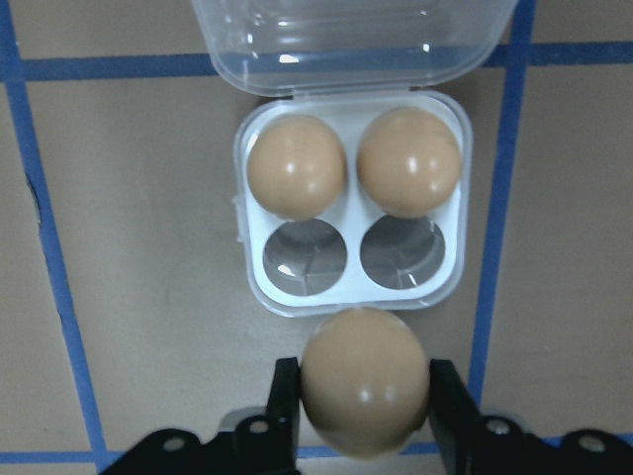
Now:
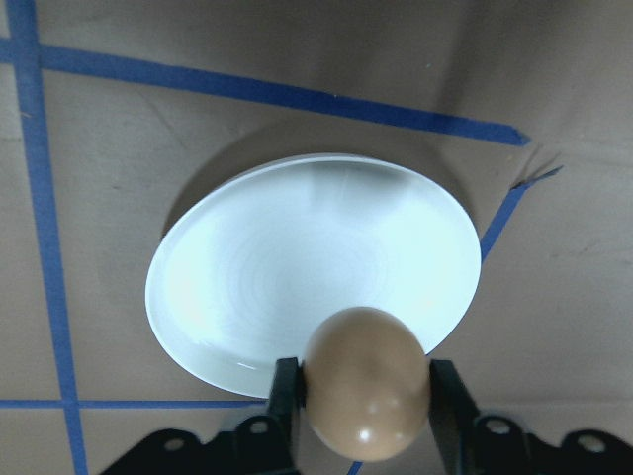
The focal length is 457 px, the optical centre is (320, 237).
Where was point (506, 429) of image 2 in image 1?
on the gripper
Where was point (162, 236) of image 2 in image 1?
out of view
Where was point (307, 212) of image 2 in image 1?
out of view
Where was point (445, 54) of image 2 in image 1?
out of view
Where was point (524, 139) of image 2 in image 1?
out of view
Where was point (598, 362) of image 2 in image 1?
out of view
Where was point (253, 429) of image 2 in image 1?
on the gripper
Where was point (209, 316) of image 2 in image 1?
out of view
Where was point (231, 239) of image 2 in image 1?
out of view
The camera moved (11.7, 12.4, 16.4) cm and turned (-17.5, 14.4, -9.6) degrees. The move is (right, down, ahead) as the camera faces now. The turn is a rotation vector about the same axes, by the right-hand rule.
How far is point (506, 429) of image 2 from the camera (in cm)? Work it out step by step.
In image 1: it moves with the camera, so can't triangulate
Estimated depth ≈ 10.5 cm
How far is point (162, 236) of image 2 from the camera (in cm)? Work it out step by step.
In image 1: out of view, so can't triangulate
Estimated depth ≈ 23.6 cm
